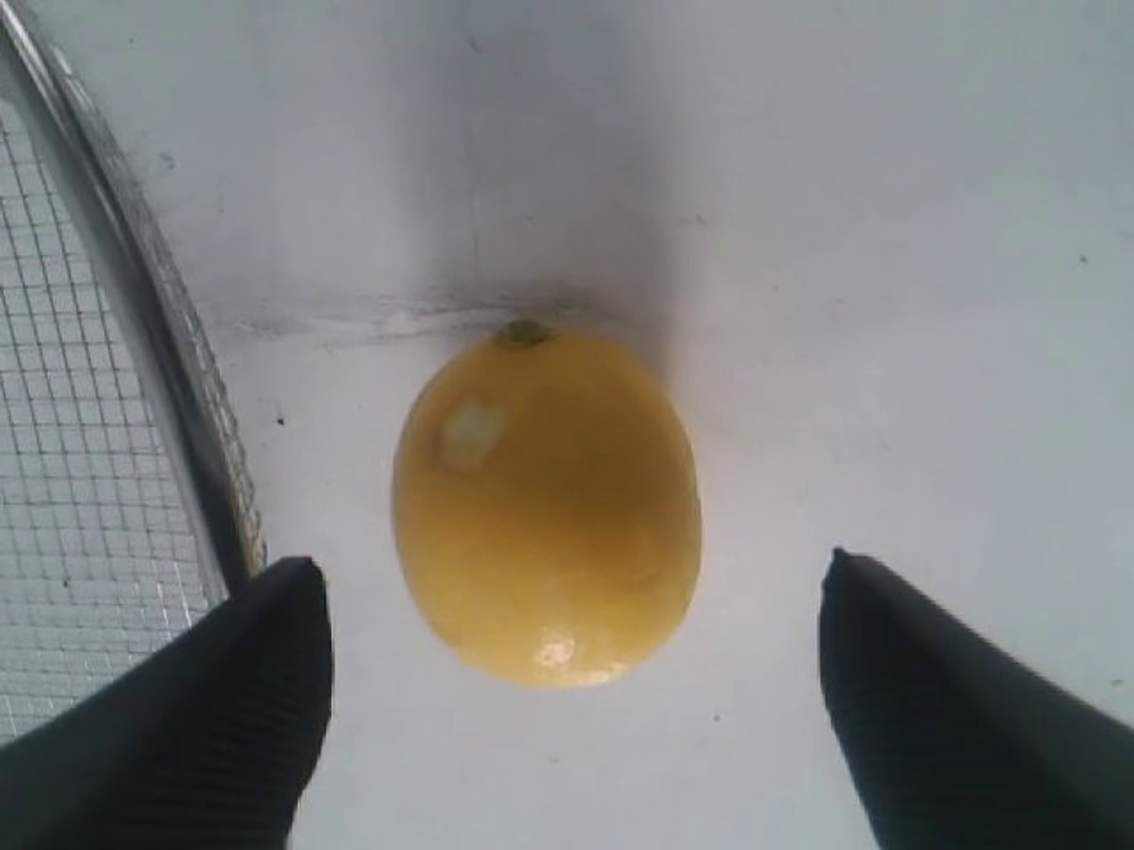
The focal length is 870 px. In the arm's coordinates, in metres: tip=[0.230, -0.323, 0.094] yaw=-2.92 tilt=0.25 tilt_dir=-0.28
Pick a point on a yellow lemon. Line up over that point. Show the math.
Yellow lemon: at (546, 503)
Where the gripper would land: (593, 577)
Offset right in the picture ≈ -0.008 m
Offset up in the picture ≈ 0.011 m
Picture right, in the arm's axes = (cos(yaw), sin(yaw)) = (cos(-2.92), sin(-2.92)) = (-0.976, -0.220)
Picture up, in the arm's axes = (-sin(yaw), cos(yaw)) = (0.220, -0.976)
Move = offset right · picture right + offset up · picture up = -0.008 · (-0.976, -0.220) + 0.011 · (0.220, -0.976) = (0.010, -0.009) m
Goal = tip + move = (0.230, -0.323) + (0.010, -0.009) = (0.240, -0.332) m
Distance to move = √(0.010² + (-0.009)²) = 0.013 m
Lined up to begin with (within 0.02 m)? 0.013 < 0.02, so yes
